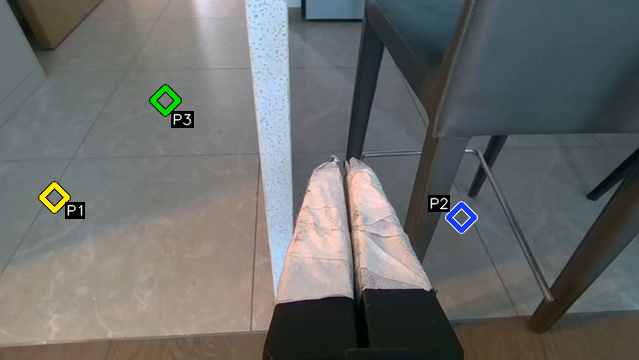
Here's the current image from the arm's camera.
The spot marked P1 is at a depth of 104.4 centimetres.
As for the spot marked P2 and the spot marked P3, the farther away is the spot marked P3.
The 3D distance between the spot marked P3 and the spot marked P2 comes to 116.2 centimetres.
